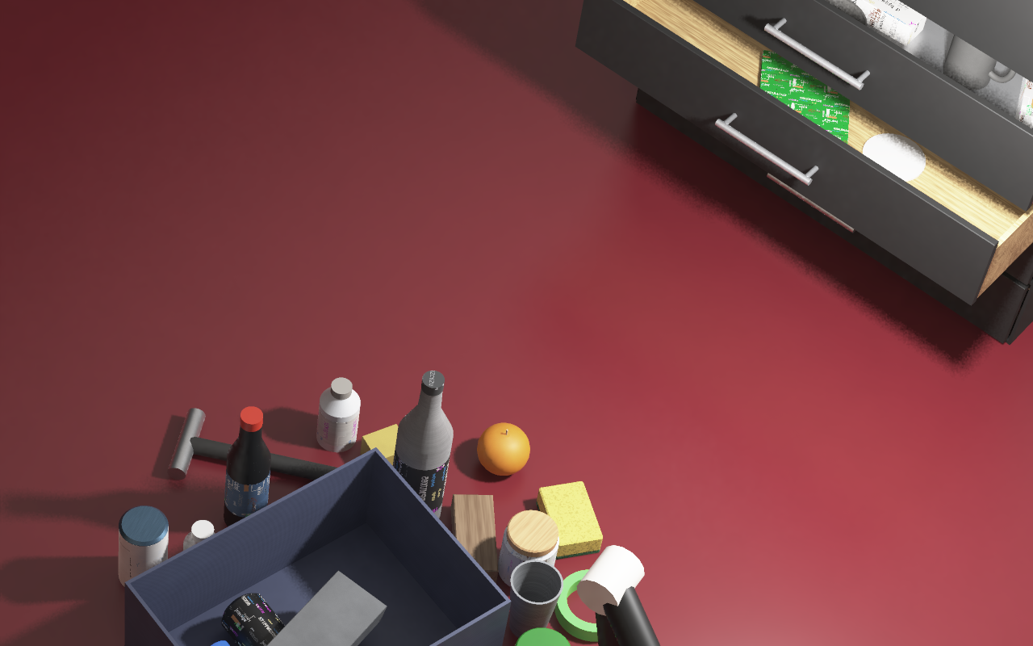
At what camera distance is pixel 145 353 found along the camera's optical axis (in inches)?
148.83

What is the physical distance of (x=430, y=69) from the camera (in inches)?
166.52

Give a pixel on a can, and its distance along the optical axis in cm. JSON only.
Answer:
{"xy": [141, 541], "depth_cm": 342.1}

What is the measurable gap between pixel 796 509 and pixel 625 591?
0.71m

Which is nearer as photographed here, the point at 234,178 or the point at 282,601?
the point at 282,601

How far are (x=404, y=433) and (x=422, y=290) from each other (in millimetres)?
474

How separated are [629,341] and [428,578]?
0.57 m

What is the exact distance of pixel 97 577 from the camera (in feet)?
11.55

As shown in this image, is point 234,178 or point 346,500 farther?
point 234,178

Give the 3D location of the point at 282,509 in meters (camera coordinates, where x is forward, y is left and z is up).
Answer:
(3.446, 0.312, -0.248)

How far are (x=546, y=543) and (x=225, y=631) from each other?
0.45 m

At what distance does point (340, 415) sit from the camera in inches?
143.41

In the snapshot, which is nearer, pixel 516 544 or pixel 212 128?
pixel 516 544

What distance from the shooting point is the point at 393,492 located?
351.2 centimetres

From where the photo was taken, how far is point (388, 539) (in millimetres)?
3591

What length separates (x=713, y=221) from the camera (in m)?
4.08

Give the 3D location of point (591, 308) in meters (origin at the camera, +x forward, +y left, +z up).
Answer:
(3.938, -0.115, 0.022)

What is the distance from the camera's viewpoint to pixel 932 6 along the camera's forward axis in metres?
3.60
